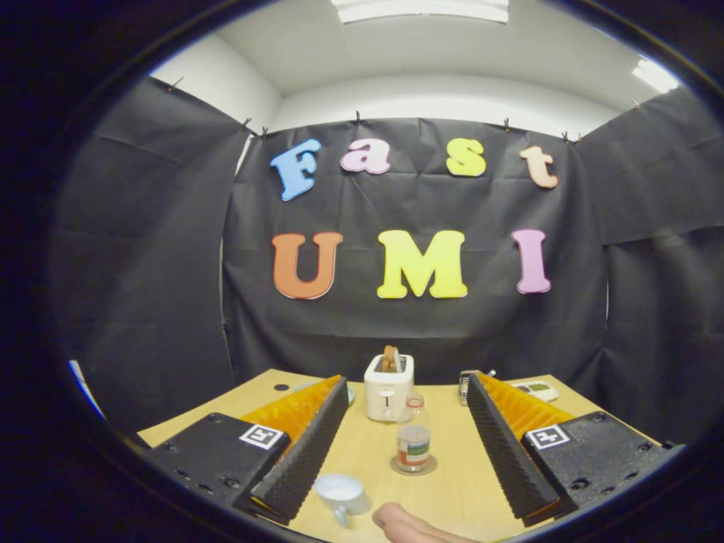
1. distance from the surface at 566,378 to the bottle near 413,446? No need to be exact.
about 97 cm
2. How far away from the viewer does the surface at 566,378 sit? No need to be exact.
about 73 cm
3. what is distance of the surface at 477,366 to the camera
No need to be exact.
about 82 cm
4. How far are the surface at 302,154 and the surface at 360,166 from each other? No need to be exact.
about 34 cm
